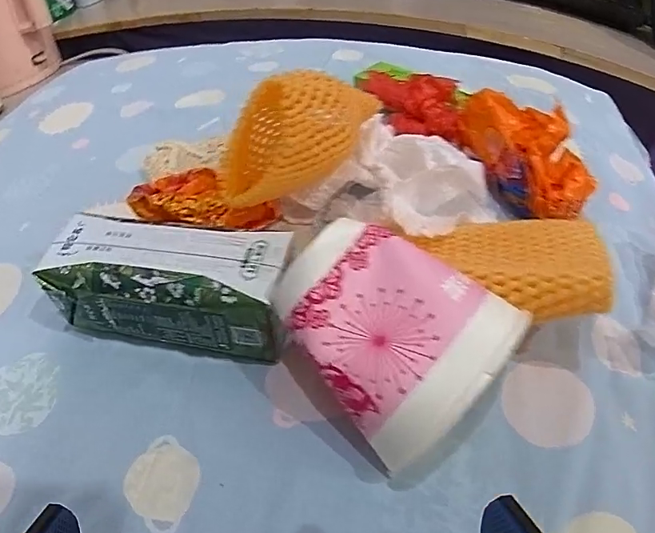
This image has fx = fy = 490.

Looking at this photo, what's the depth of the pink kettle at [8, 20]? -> about 0.58m
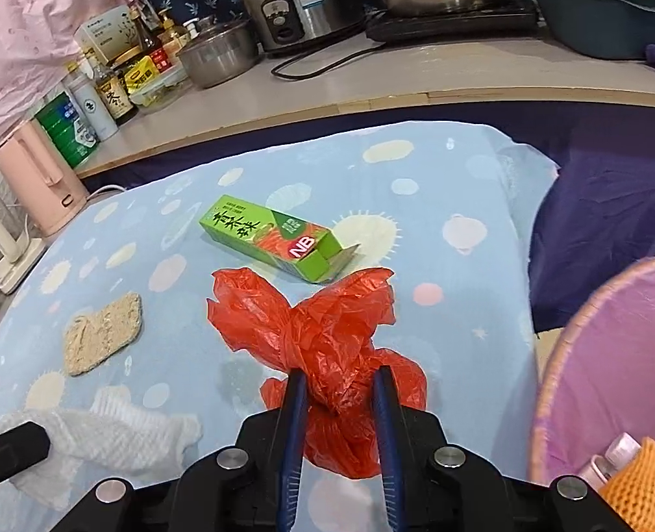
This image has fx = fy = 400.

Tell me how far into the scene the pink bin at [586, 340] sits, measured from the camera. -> about 0.18m
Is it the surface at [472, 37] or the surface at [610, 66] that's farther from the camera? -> the surface at [472, 37]
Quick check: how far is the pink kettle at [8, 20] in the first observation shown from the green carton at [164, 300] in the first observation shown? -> about 0.69m
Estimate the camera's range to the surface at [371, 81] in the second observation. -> about 0.50m
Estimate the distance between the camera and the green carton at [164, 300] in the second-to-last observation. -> about 0.20m
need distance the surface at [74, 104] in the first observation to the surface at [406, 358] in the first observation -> about 0.47m
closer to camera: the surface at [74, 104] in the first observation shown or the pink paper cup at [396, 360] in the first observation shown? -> the pink paper cup at [396, 360] in the first observation shown
